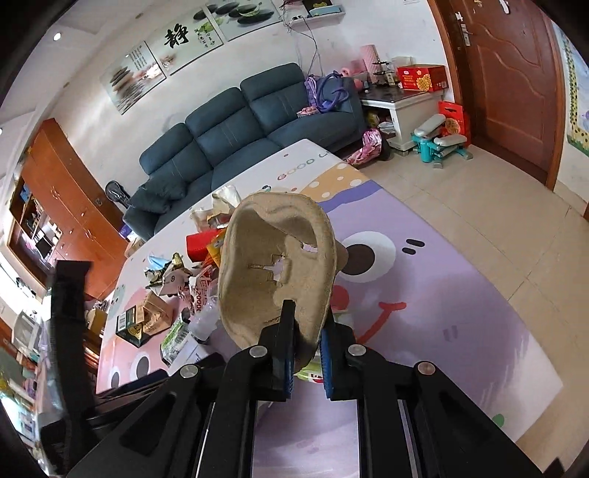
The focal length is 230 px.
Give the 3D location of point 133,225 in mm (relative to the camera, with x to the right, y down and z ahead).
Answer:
(-1349, -210, 1394)

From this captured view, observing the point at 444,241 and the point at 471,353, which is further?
the point at 444,241

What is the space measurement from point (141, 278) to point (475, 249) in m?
1.311

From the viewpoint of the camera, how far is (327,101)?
5.124ft

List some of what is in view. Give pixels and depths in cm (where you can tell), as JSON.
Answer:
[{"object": "blue sofa", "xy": [236, 136], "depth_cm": 185.4}, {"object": "brown moulded-pulp cup tray", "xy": [276, 265], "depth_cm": 15.1}, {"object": "door", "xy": [515, 85]}]

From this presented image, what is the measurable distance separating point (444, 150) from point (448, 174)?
9.70 inches

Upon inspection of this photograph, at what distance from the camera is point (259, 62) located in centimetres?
172.0

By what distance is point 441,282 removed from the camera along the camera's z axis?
0.586 feet

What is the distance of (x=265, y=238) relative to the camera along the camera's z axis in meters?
0.145

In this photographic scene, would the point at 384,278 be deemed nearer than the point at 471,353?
No

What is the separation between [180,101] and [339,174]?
7.659 feet

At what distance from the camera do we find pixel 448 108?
1308mm

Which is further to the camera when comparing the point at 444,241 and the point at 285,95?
the point at 285,95

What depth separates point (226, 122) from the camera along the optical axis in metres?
1.791

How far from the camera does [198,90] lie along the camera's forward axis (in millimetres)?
1670

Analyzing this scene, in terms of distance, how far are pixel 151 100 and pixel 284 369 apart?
2.648 metres

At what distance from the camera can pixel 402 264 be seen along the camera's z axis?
0.208 meters

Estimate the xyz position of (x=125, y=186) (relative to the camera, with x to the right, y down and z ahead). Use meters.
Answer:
(-2.027, -0.743, 1.879)
